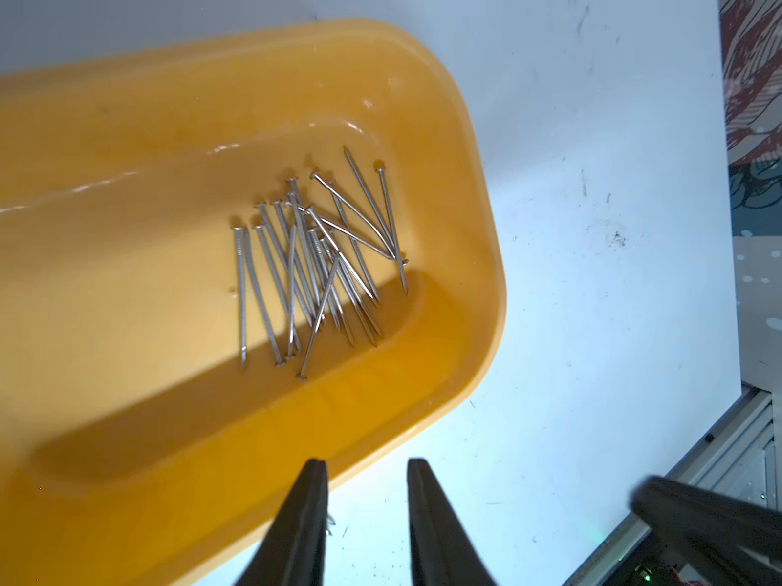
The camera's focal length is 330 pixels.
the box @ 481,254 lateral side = right
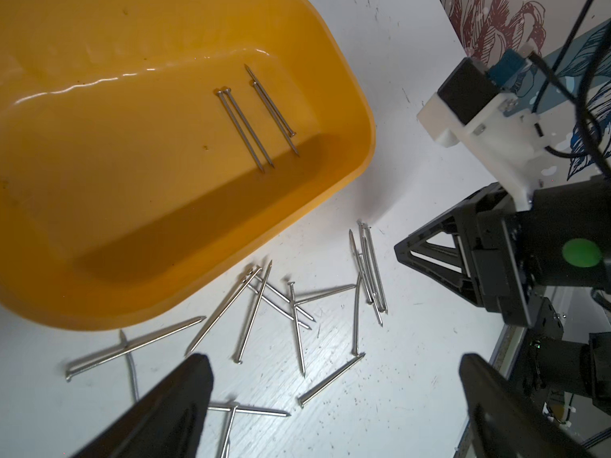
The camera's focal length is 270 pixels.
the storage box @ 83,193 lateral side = left
